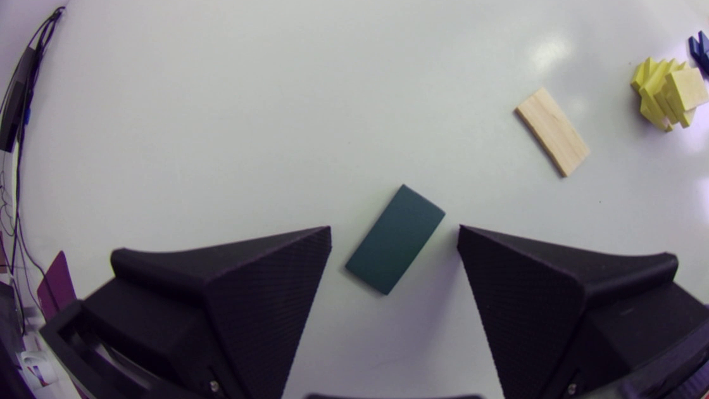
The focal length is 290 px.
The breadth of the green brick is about 22 mm.
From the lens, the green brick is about 112 mm away.
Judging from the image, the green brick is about 43 mm long.
